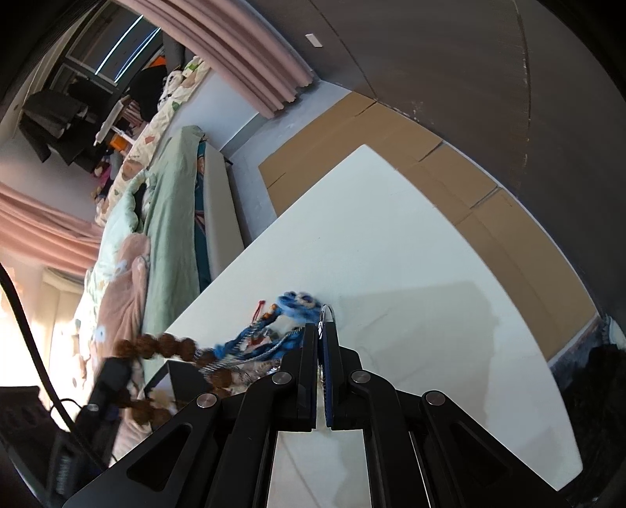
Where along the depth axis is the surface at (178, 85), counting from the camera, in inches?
About 39.4 in from the camera.
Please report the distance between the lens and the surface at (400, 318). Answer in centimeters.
Roughly 16.0 cm from the viewpoint.
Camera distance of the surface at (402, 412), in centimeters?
Its depth is about 5.9 cm.
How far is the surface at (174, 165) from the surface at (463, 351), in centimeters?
Just about 106.5 cm.
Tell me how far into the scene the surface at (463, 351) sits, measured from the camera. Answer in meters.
It's roughly 0.127 m from the lens.
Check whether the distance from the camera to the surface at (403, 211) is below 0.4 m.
Yes
